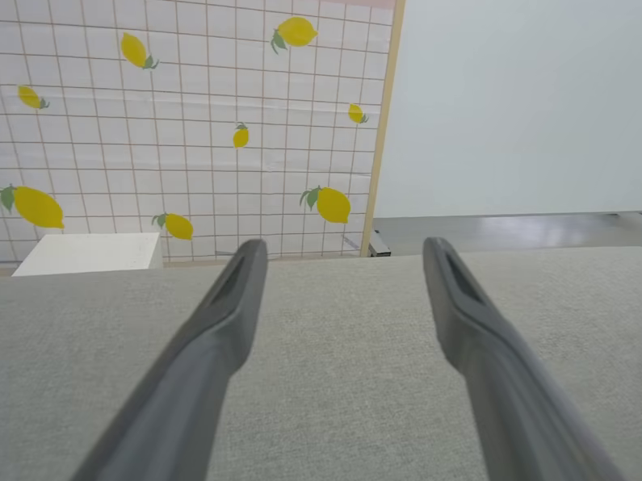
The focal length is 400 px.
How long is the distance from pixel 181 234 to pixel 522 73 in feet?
3.048

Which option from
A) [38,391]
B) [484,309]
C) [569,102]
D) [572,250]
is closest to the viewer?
[484,309]

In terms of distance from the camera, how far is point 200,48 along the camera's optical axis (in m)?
0.670

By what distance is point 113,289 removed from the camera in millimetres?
323

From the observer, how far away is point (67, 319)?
0.281 meters

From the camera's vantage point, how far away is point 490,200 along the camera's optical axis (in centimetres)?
115.6

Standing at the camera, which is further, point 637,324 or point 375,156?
point 375,156

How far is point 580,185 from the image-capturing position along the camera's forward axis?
1212mm

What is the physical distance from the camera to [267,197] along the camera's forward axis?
83.3 cm

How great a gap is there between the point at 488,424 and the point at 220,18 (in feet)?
2.447

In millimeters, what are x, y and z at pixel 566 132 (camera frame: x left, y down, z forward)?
(-714, -315, 1100)

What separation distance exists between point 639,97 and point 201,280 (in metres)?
1.379

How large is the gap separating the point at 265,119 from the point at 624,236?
1368 millimetres

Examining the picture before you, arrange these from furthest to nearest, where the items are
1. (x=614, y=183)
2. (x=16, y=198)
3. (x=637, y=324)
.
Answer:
1. (x=614, y=183)
2. (x=16, y=198)
3. (x=637, y=324)

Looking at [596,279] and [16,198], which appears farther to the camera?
[16,198]

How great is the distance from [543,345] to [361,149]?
60.2cm

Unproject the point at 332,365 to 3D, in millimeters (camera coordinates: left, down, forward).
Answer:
(-7, 81, 258)

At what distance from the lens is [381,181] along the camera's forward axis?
1.033m

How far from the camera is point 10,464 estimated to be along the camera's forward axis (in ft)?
0.609

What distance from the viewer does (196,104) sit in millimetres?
714

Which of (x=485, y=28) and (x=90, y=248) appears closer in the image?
(x=90, y=248)

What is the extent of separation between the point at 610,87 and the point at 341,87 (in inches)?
33.83

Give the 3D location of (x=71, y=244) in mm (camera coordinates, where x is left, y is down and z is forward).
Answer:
(486, 6, 764)
